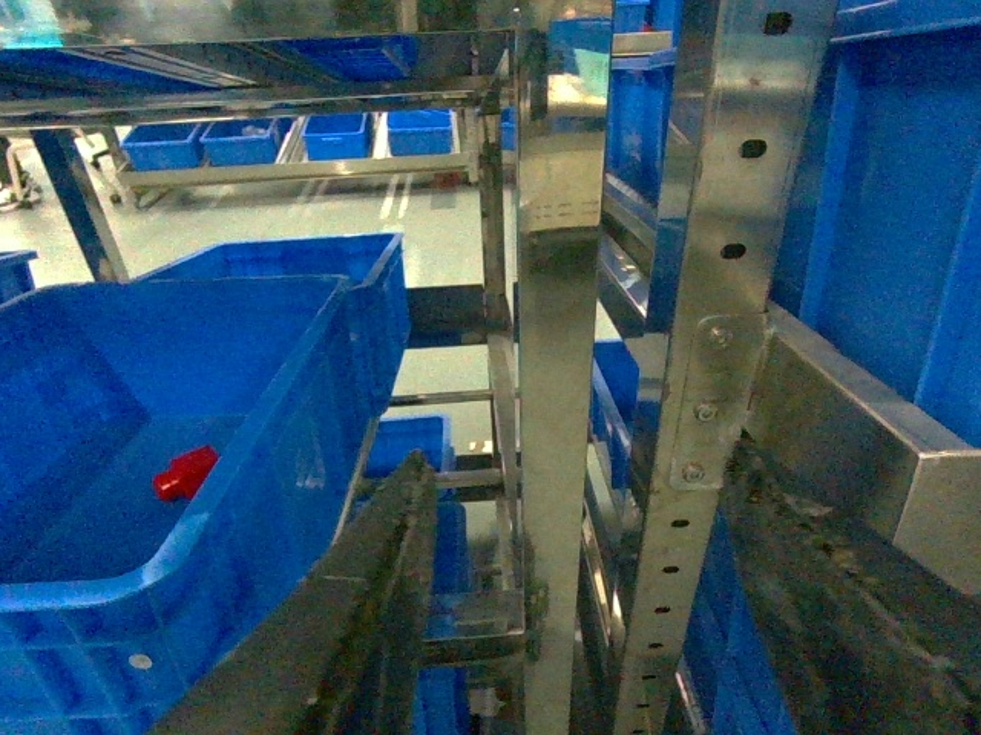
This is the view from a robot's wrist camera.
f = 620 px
Question: I need the approach-axis distance from the fingertips to the crate at x=186, y=588. In cm, please. Reply in plain English.
Answer: It's 11.7 cm.

Question: I need the approach-axis distance from the fingertips to the shelf post at x=560, y=385. In cm, please. Reply in plain English.
Answer: It's 19.8 cm.

Question: To aim at the crate at x=186, y=588, where should the TCP go, across and up or down? In cm, please. Reply in plain English.
Answer: I'd say 15.4 cm to the left and 15.2 cm down.

Question: You're trying to reach the shelf post at x=560, y=385. Move left or right? Reply in plain English.
Answer: My answer: right.

